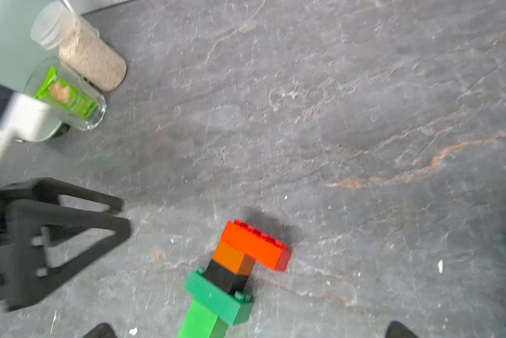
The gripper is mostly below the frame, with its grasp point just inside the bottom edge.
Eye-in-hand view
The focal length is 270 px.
the orange lego brick seen at (243, 237) sideways correction	0.9 centimetres to the left.
fingertips to the black lego brick seen at (232, 283)	16.8 centimetres.
the orange lego brick seen at (243, 237) forward separation from fingertips along the approach axis	15.1 centimetres.
